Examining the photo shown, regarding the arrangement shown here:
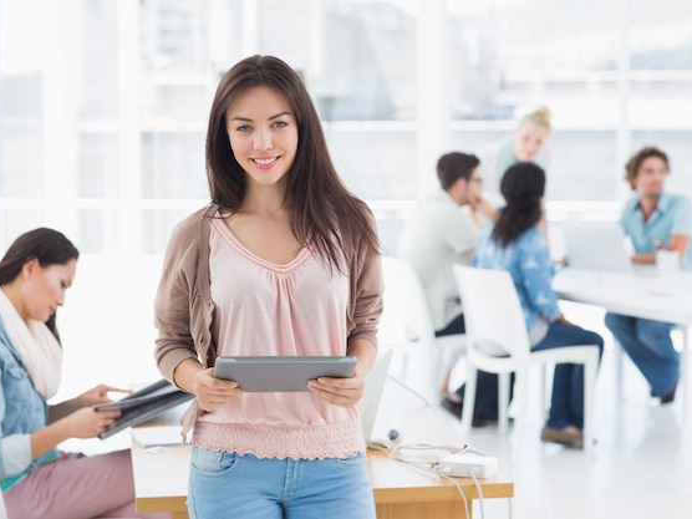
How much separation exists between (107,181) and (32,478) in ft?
17.6

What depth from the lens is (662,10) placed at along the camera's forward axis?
7.40 meters

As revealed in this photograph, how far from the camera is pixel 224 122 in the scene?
199 cm

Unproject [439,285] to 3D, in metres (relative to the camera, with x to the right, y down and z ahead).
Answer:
(0.45, 0.12, 5.41)

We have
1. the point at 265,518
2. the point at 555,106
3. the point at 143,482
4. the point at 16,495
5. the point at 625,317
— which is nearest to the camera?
the point at 265,518

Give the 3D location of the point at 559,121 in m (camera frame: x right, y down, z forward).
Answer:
(1.42, -0.92, 7.56)

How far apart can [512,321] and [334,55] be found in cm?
359

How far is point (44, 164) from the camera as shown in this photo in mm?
8053

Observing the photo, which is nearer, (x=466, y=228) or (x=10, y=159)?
(x=466, y=228)

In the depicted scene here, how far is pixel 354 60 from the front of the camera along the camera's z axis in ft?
25.5

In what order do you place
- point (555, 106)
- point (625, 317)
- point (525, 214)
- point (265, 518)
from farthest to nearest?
point (555, 106) → point (625, 317) → point (525, 214) → point (265, 518)

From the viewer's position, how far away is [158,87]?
7.99 m

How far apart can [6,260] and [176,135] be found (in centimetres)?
501

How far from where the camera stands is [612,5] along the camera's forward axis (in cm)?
746

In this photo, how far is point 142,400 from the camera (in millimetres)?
2935

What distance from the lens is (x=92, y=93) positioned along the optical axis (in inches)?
317

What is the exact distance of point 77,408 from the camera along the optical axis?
320 centimetres

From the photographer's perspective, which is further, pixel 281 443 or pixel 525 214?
pixel 525 214

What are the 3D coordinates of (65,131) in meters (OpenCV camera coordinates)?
(-1.99, -0.91, 8.07)

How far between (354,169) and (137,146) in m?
1.57

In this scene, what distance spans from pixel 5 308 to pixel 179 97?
16.8 feet

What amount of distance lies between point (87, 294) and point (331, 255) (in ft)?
22.2
